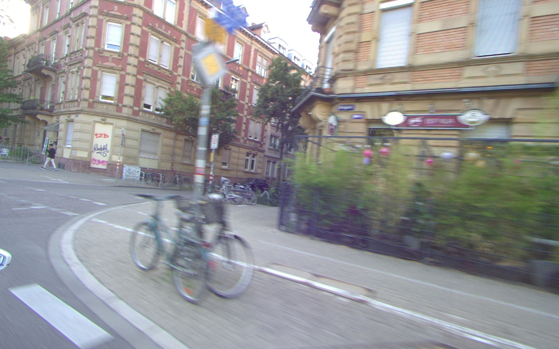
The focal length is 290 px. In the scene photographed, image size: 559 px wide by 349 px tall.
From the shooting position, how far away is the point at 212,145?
1347 centimetres

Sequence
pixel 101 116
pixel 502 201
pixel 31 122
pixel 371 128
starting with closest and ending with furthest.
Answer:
pixel 502 201 < pixel 371 128 < pixel 101 116 < pixel 31 122

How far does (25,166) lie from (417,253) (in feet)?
86.3

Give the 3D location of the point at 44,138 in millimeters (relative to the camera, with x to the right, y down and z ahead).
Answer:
(-20864, -3777, 25412)

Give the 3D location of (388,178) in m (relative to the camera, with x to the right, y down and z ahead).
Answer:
(2.47, -0.09, 6.56)

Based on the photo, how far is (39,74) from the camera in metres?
25.6

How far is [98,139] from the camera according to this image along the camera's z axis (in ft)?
68.5

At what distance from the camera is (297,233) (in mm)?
7592

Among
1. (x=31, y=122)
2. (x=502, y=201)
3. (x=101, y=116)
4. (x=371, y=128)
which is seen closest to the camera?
(x=502, y=201)

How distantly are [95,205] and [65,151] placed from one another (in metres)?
17.1

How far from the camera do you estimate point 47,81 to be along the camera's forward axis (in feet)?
83.8

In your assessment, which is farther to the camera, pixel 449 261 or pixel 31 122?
pixel 31 122

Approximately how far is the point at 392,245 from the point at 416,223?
67cm

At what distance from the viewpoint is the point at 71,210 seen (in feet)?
25.7

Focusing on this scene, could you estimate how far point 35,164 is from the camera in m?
23.2

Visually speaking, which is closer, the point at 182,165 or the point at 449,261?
the point at 449,261

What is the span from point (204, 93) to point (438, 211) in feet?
16.2

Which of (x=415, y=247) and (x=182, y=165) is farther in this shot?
(x=182, y=165)

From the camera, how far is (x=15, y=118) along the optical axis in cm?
2652

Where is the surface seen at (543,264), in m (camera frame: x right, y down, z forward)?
(4.52, 1.37, 4.94)

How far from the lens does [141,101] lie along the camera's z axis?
21743 millimetres

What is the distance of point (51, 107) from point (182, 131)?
501 inches

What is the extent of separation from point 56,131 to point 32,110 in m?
3.49
